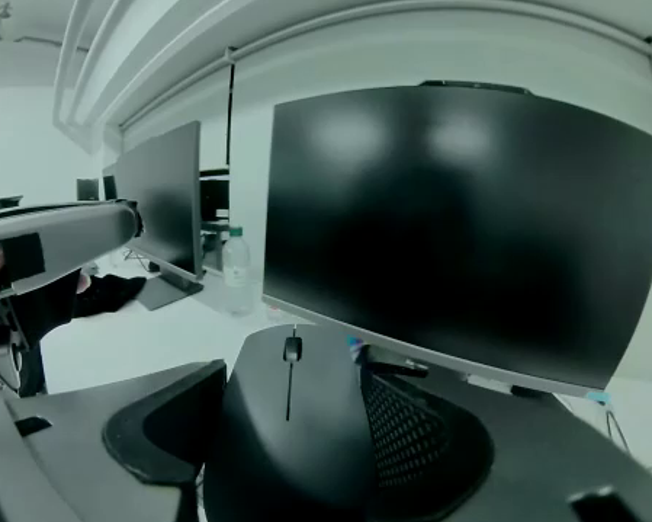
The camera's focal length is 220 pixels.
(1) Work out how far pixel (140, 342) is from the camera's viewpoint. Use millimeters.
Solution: 337 mm
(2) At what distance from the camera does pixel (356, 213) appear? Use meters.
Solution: 0.256 m
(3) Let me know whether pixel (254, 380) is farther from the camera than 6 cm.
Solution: Yep
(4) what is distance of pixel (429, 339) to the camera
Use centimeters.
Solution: 24.9 cm
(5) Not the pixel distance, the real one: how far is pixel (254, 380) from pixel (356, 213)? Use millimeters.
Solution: 214 mm
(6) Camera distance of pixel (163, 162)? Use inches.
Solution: 14.5 in
